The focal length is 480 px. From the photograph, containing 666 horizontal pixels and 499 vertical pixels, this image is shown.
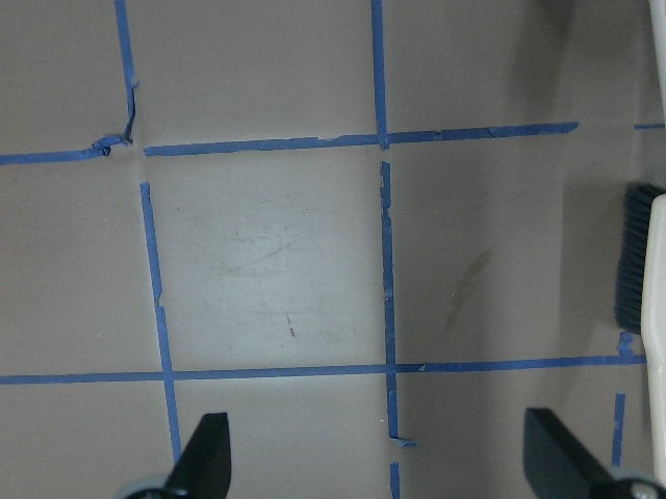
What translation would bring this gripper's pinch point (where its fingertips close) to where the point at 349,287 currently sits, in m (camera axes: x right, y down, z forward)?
(0.001, -0.020, 0.337)

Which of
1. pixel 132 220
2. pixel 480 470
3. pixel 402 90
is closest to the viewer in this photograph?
pixel 402 90

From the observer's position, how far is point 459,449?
529 mm

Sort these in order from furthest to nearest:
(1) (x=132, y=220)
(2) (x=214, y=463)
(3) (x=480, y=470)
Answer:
(3) (x=480, y=470) > (1) (x=132, y=220) > (2) (x=214, y=463)

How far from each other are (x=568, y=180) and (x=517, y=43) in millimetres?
138

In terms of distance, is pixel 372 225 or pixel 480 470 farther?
pixel 480 470

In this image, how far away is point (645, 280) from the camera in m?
0.44

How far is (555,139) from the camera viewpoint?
46.1cm

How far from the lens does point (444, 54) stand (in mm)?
450

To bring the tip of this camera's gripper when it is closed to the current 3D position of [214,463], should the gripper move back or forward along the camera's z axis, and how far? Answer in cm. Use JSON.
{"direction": "back", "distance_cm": 3.1}

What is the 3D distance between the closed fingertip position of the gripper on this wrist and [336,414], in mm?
384

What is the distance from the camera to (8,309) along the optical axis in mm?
513

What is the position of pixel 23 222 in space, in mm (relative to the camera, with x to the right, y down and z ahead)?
(-321, -29, 494)

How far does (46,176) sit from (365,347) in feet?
1.21

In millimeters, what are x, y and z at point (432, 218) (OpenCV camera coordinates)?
(96, -32, 480)

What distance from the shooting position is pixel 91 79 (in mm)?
464

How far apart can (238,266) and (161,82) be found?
0.19 metres

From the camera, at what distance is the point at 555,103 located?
45.5 cm

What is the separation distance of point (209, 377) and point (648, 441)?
0.48 meters

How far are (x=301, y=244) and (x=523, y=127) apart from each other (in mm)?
244

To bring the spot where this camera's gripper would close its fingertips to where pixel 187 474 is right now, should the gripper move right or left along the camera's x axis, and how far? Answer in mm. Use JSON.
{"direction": "left", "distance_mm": 47}

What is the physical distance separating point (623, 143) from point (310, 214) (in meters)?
0.31

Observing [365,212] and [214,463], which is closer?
[214,463]

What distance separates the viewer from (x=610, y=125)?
45.7 centimetres

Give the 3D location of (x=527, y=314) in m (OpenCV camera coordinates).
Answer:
(0.197, 0.065, 0.496)

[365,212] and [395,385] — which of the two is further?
[395,385]

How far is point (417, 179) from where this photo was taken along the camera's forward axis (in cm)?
47.3
